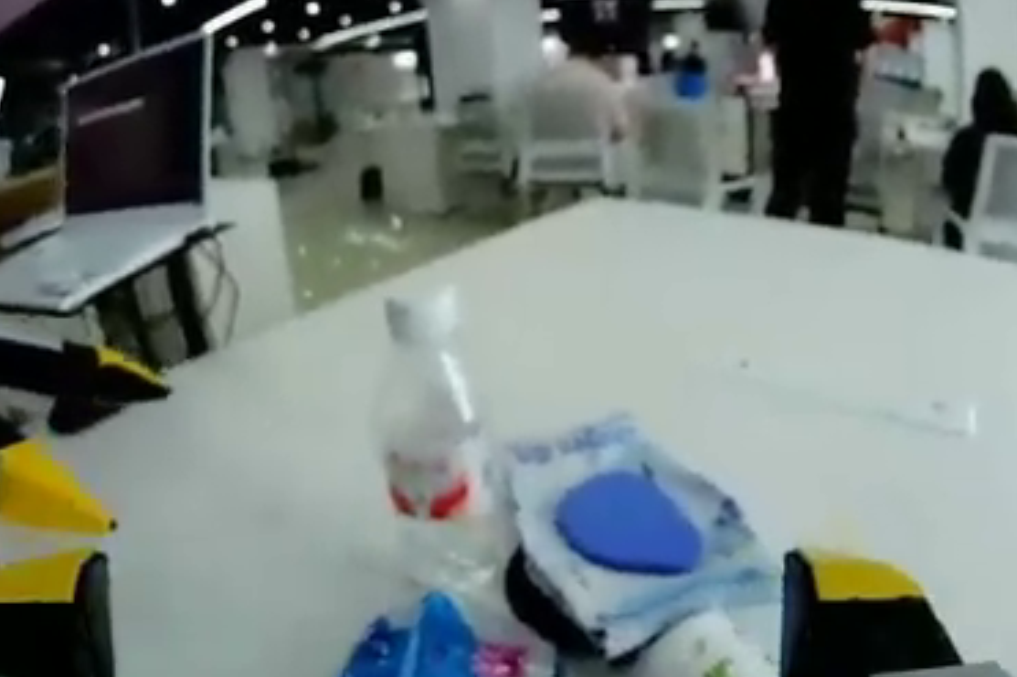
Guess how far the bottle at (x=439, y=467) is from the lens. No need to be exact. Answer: approximately 26 centimeters
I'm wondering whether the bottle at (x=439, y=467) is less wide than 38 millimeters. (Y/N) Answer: N
